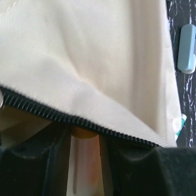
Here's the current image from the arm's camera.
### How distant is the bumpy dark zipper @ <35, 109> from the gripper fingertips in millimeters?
76 mm

